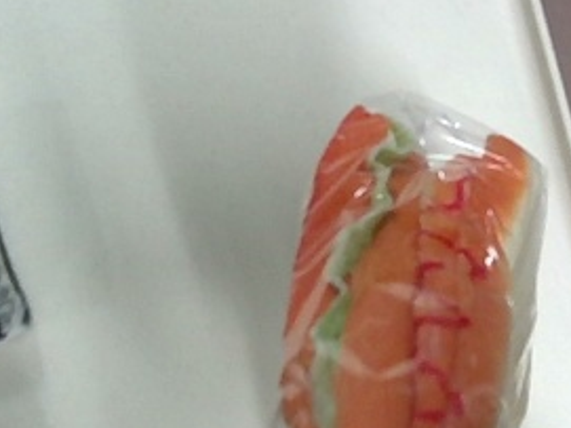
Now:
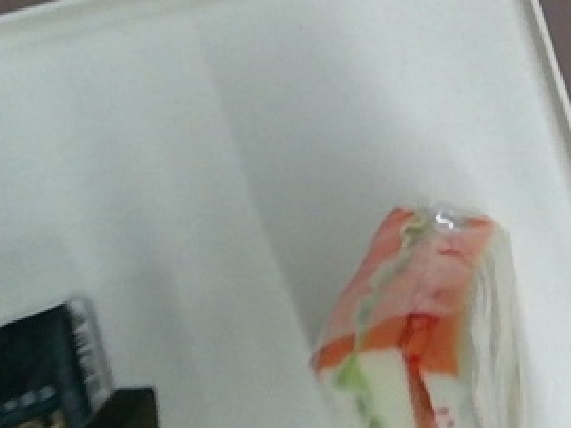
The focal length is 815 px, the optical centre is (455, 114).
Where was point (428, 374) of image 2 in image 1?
moved
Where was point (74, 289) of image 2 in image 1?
out of view
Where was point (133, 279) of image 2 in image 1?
[22, 110]
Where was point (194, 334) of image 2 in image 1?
[93, 172]
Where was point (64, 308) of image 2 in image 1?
out of view
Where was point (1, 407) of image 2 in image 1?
out of view
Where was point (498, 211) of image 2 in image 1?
[437, 46]
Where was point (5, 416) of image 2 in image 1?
out of view
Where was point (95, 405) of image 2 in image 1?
out of view
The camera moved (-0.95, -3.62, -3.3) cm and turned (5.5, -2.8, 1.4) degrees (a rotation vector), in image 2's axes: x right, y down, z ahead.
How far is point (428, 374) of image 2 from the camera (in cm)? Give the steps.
Match in image 1: it moved, so can't triangulate
Estimated depth ≈ 21.7 cm
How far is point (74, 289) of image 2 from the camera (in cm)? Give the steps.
Match in image 1: out of view, so can't triangulate
Estimated depth ≈ 32.4 cm
